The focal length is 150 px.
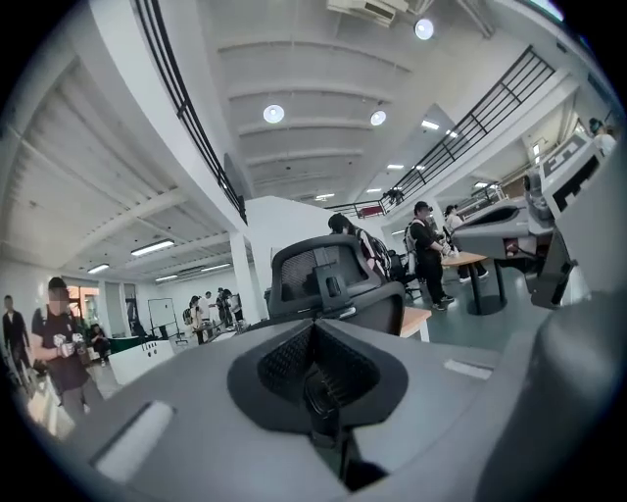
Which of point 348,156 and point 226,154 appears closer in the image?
point 226,154

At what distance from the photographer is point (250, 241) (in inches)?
140.68

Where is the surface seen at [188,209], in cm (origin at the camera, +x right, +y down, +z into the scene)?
(-195.3, -59.1, 188.0)

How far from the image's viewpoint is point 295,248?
1.323 feet

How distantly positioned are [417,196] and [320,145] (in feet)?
14.024

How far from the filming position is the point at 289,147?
514.4cm

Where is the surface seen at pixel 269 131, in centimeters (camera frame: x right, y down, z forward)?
(-147.2, -396.6, 421.4)

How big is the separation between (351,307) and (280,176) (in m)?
7.435

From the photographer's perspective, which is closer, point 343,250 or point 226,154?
point 343,250

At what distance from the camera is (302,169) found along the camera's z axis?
6.538 metres

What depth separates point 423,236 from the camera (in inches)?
73.21

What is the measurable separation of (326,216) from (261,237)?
1880 millimetres

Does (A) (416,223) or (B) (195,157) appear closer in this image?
(B) (195,157)

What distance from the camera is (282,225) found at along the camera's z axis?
382.4 cm

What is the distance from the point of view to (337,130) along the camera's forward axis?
4.857m

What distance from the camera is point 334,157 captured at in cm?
626.8

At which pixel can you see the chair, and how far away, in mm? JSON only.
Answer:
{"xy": [333, 283], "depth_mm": 346}

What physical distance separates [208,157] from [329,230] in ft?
10.490
